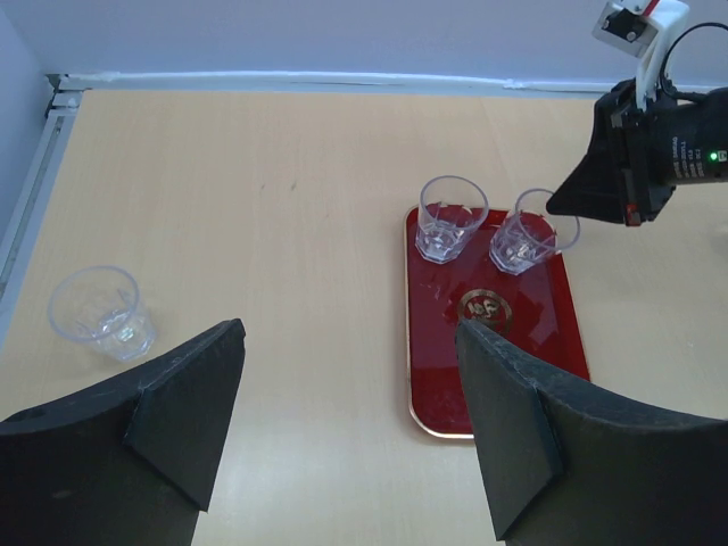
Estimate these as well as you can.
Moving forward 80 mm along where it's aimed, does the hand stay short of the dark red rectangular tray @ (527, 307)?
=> Yes
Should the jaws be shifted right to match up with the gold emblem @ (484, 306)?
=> Yes
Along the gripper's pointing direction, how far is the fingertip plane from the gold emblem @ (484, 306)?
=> 172 mm
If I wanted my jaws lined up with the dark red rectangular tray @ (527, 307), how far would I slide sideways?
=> Right 164 mm
